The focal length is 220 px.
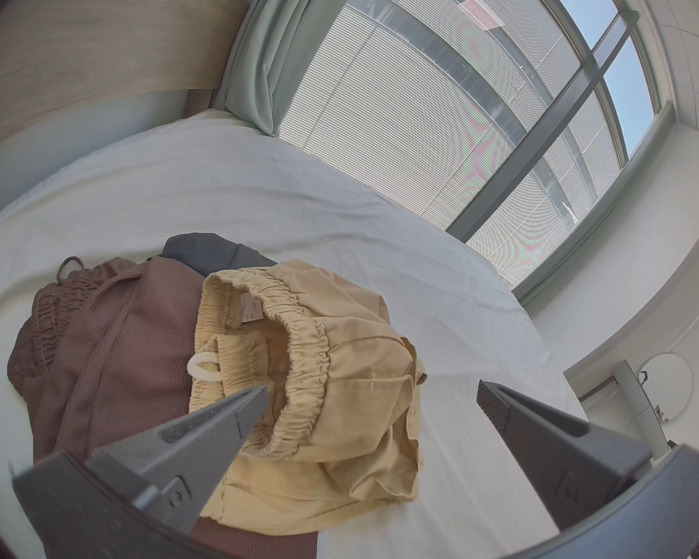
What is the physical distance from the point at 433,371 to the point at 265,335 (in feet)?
1.04

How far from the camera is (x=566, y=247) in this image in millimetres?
1399

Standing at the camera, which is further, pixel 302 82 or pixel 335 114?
pixel 335 114

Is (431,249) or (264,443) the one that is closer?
(264,443)

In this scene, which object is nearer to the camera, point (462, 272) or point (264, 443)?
point (264, 443)

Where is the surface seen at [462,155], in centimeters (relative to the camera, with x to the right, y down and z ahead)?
(66.9, -74.9, 113.6)

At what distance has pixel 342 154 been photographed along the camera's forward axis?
109.1cm

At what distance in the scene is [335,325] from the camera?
0.505ft

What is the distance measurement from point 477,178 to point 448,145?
333 mm

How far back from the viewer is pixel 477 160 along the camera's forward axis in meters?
1.17

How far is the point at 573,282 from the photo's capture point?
1.41 m

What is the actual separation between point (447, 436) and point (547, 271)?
2.03 metres

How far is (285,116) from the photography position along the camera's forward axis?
852mm

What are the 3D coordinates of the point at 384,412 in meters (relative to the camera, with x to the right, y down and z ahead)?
(0.024, 0.098, 0.150)

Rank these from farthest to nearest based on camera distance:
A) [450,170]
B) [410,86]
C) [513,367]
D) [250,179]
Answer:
[450,170] > [410,86] > [513,367] > [250,179]

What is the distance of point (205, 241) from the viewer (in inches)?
9.76

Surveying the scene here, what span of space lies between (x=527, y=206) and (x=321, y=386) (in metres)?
1.84

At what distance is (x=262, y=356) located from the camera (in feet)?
0.58

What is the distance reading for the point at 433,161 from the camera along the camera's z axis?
115.9 centimetres

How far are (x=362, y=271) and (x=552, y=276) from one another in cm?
205.3

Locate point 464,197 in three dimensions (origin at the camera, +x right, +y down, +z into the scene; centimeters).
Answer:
(76.7, -55.8, 133.9)

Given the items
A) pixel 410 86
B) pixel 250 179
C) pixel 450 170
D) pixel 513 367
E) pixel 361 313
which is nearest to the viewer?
pixel 361 313

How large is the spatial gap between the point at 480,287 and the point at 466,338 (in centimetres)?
50.0
